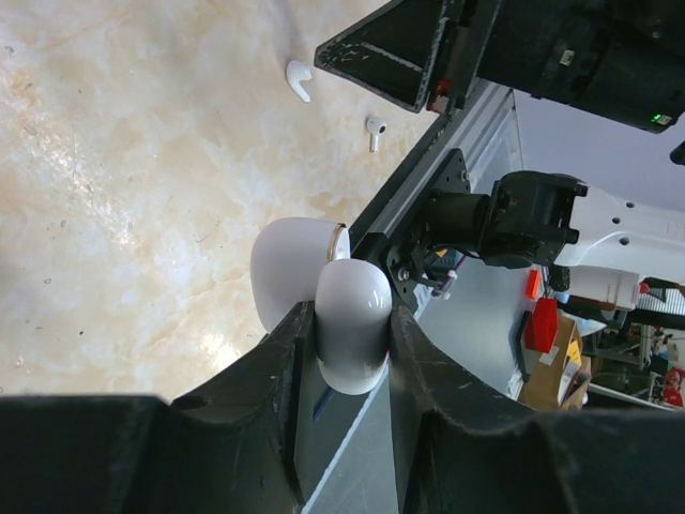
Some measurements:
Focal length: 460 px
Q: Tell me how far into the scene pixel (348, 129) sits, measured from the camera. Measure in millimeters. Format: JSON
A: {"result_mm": 395}
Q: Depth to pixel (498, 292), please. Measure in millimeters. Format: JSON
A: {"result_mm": 748}
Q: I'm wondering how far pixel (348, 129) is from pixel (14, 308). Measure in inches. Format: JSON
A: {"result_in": 10.8}
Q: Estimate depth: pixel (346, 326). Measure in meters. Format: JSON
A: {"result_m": 0.128}
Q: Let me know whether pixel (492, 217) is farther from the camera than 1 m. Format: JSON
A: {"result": false}
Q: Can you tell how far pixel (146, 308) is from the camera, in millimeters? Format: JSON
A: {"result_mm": 267}
